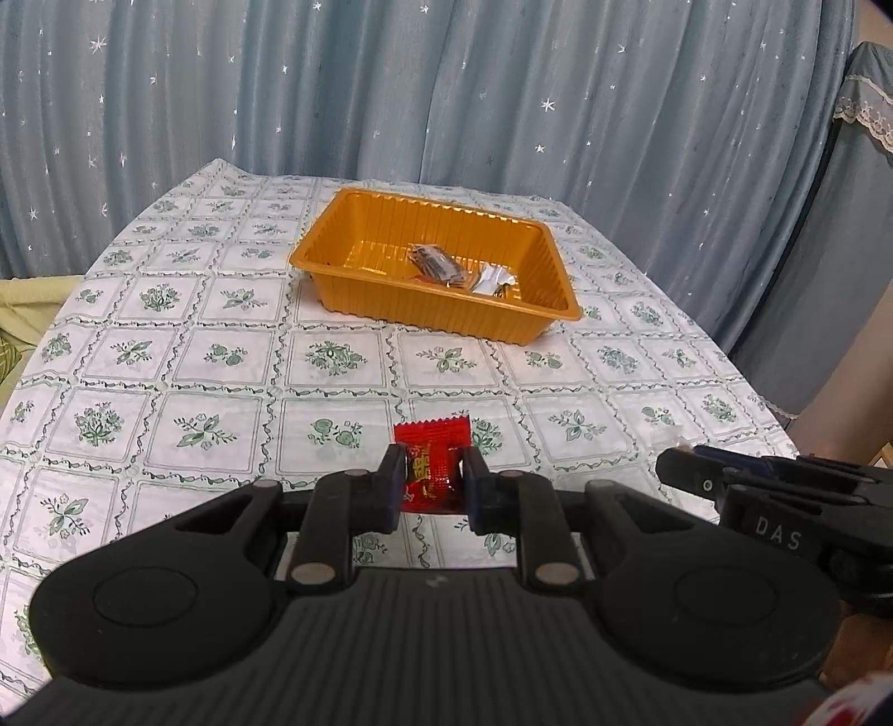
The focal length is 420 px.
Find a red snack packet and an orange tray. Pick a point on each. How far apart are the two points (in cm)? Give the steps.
Red snack packet: at (432, 444), depth ~ 16.4 cm
Orange tray: at (355, 251), depth ~ 50.9 cm
Difference in the image plane ~ 19.3 cm
Depth difference = 50.9 - 16.4 = 34.5 cm
Total distance = sqrt(difference in the image plane**2 + depth difference**2) = sqrt(19.3**2 + 34.5**2) = 39.5 cm
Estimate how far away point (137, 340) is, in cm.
32.5
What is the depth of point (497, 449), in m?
0.313
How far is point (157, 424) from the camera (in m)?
0.265
